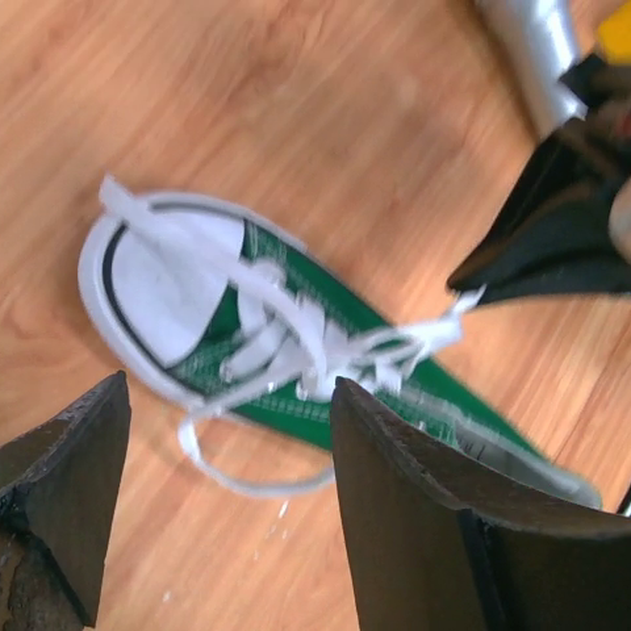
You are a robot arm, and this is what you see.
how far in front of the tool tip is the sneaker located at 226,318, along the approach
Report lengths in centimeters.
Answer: 6.9 cm
